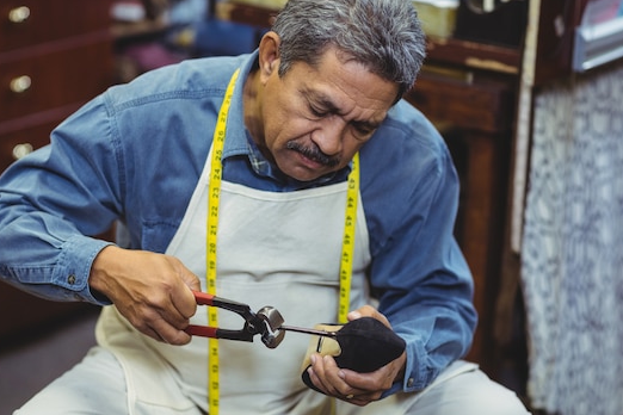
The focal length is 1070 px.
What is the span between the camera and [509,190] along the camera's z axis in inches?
96.4

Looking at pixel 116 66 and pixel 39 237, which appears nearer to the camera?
pixel 39 237

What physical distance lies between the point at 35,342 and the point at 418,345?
6.22 ft

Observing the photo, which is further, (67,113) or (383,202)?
(67,113)

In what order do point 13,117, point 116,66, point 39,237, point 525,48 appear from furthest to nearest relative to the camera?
point 116,66
point 13,117
point 525,48
point 39,237

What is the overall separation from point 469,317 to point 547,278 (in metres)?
0.60

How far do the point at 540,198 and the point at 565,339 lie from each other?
352 millimetres

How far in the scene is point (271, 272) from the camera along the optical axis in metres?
1.87

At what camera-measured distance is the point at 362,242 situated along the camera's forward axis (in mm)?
1927

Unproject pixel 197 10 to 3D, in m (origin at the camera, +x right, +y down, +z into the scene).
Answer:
(-0.48, -0.83, 4.51)

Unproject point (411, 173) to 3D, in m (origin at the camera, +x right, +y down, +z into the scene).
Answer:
(0.18, -0.06, 1.91)

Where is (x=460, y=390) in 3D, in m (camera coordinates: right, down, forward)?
(0.26, 0.32, 1.85)

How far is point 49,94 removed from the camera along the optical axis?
10.4 feet

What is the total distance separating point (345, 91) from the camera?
164 cm

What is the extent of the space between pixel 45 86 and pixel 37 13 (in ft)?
0.72

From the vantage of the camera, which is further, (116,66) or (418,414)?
(116,66)

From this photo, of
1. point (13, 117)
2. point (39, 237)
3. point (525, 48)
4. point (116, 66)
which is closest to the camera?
point (39, 237)

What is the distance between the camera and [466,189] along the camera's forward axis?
2.70 metres

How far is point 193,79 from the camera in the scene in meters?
1.86

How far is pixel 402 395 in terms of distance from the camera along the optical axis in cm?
187

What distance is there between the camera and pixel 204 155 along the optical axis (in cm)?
183

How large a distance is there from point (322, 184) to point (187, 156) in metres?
0.24

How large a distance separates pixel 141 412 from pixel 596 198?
125 cm
